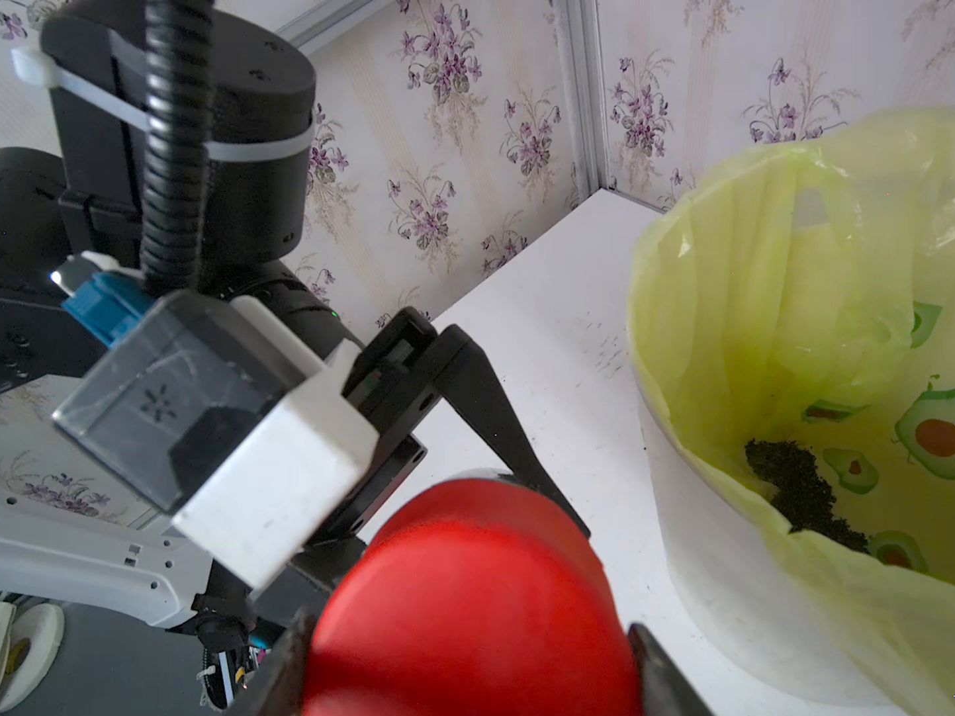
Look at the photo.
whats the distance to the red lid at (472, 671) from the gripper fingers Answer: ~1.9 cm.
